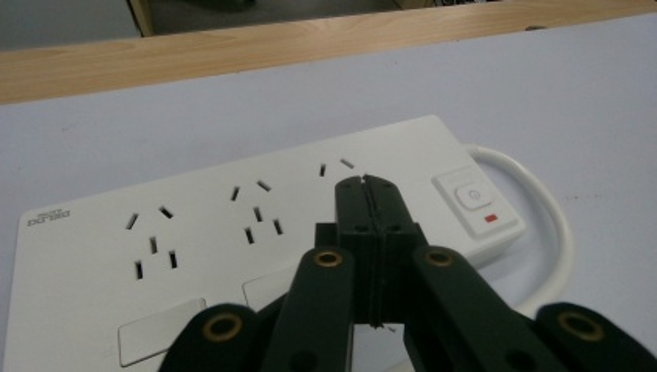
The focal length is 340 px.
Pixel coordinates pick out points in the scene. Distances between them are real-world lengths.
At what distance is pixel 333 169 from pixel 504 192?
0.112 metres

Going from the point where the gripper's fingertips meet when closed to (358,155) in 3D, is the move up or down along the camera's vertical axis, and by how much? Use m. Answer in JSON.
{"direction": "up", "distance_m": 0.024}

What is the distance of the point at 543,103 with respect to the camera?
0.266m

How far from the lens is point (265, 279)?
0.133m

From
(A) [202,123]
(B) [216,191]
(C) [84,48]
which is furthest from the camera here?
(C) [84,48]

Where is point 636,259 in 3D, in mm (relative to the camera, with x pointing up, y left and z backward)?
(-41, -173, -188)

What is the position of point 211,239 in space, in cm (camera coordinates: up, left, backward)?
(-2.2, 5.0, -14.2)

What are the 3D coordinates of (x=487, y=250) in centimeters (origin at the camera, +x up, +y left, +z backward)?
(-3.0, -7.5, -15.8)

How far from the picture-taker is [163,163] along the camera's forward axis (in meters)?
0.194

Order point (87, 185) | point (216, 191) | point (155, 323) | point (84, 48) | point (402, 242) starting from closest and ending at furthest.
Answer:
point (402, 242) < point (155, 323) < point (216, 191) < point (87, 185) < point (84, 48)

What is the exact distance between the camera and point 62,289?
125 mm

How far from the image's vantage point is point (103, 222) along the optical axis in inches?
5.58

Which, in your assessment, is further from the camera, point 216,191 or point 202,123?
point 202,123

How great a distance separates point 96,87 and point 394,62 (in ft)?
0.768

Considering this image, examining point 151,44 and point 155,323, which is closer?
point 155,323

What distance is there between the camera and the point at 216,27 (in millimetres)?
1435

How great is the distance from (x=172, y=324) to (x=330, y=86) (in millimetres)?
190

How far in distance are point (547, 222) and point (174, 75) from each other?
0.288 meters

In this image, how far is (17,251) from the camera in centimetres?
13.1

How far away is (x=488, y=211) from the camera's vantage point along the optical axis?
164 mm

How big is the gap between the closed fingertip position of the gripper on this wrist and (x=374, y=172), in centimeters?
6.3

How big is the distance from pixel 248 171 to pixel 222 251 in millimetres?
43

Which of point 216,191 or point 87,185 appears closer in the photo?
point 216,191

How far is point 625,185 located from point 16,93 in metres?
0.430

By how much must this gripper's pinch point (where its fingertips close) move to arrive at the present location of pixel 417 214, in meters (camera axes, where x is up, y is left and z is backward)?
(-0.006, -0.033, -0.047)

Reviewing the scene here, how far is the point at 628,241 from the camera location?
19.5 centimetres

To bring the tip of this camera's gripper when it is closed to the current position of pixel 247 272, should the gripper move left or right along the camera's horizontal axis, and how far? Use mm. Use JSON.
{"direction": "left", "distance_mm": 43}
